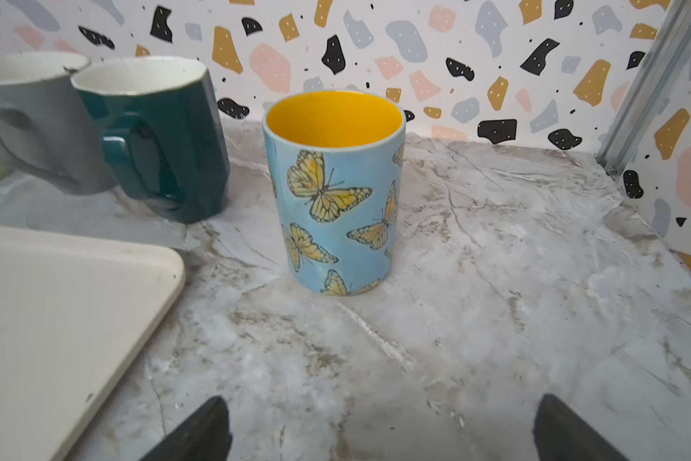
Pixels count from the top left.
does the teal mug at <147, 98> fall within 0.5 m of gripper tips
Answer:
Yes.
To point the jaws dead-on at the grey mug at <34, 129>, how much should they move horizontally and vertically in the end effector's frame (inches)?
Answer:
11.1 in left; 1.7 in up.
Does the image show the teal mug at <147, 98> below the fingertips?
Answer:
No.
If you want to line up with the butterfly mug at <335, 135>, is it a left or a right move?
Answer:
Left.
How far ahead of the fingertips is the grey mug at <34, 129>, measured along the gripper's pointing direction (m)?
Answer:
About 0.196 m.
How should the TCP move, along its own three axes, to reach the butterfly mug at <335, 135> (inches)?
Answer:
1.5 in left; 1.7 in up; 6.8 in forward.
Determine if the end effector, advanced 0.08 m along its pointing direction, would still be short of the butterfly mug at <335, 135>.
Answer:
Yes.
